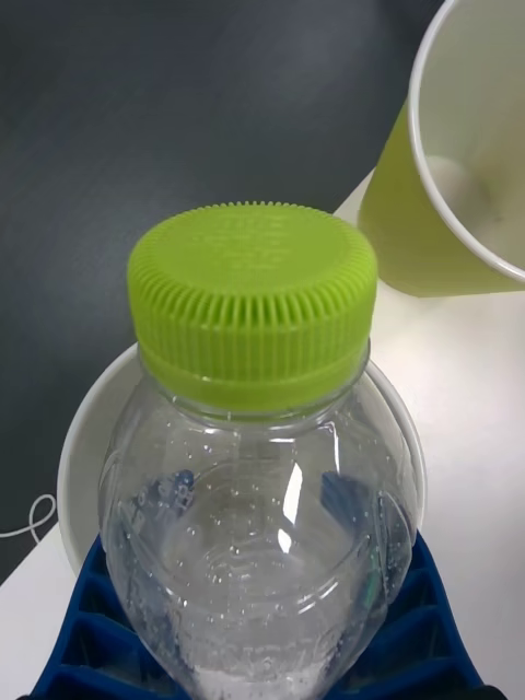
From where the picture was taken, point (493, 55) is about 298mm away.
The depth of point (503, 281) is 261mm.
The distance between the camera and point (502, 523) comes out to 474mm.
Going straight from point (503, 281) to point (502, 523) covers 338mm.
Measured point to point, point (104, 261) and point (225, 30) are 296mm apart.
The distance between the lens and point (104, 261) is 474mm.
The range from the camera to point (151, 211) is 476mm.
Going straight from point (151, 211) to point (265, 11) covers 262mm.
